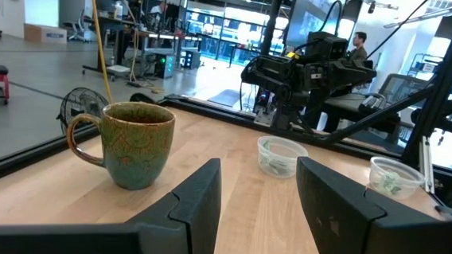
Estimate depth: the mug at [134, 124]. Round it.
13 in.
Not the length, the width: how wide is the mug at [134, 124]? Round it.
Best guess: 6 in.
